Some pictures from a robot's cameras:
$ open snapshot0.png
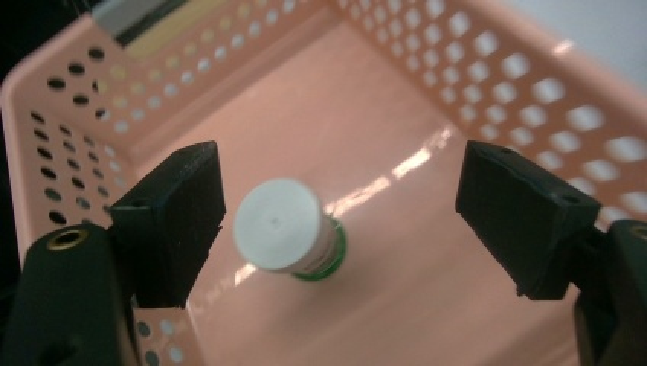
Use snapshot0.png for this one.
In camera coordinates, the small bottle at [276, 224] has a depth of 14.1 cm.
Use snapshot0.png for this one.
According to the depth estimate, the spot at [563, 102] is 11.3 cm from the camera.
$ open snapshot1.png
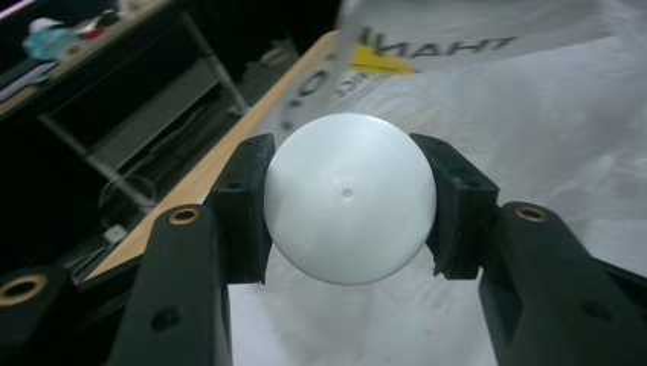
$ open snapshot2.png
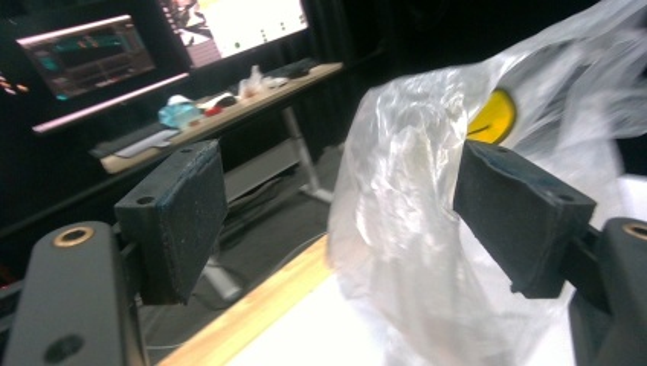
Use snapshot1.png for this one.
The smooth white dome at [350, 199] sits 8.5 cm from the camera.
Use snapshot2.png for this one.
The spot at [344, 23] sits 152.0 cm from the camera.
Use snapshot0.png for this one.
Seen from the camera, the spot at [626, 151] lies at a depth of 10.4 cm.
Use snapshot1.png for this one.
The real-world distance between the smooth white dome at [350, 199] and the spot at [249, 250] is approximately 2.8 cm.
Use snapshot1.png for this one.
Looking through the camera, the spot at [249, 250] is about 8.1 cm away.
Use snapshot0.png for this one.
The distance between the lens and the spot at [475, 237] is 16.8 cm.
